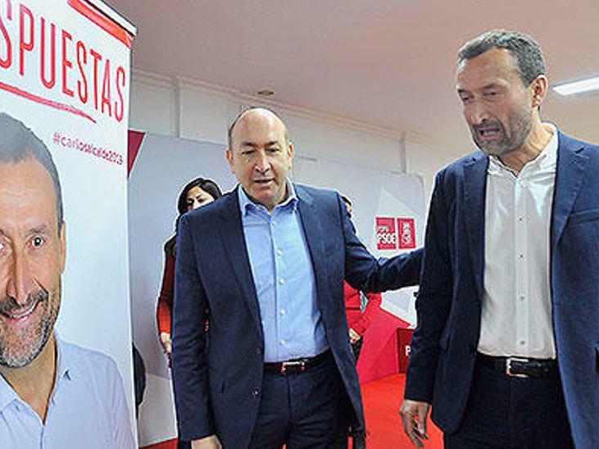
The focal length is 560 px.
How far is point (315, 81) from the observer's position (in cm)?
453

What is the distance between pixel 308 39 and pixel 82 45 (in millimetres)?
2260

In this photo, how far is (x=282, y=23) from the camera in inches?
131

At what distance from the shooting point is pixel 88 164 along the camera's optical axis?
1.58m

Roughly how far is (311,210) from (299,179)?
137 inches

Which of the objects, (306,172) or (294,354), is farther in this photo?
(306,172)

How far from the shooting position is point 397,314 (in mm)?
6263

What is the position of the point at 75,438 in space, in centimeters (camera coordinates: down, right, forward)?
(56, -58, 146)

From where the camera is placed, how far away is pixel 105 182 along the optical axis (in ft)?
5.49

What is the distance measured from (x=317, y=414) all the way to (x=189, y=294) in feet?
1.65

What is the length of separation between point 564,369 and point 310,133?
14.9 feet

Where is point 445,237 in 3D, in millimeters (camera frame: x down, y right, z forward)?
(34, 394, 1532)

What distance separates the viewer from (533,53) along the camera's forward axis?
134 centimetres

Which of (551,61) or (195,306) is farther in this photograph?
(551,61)

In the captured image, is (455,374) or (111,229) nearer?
(455,374)

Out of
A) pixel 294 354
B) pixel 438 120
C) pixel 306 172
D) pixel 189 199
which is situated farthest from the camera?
pixel 438 120

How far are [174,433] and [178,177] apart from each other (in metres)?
1.80

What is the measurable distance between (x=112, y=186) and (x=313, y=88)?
3.24m

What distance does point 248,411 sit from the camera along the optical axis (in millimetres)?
1536

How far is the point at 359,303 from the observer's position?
3456 millimetres

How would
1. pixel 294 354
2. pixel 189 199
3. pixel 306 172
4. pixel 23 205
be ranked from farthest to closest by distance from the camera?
pixel 306 172 → pixel 189 199 → pixel 294 354 → pixel 23 205

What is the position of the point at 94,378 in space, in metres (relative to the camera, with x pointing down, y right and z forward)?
(0.44, -0.58, 1.58)

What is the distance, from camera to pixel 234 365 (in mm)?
1569
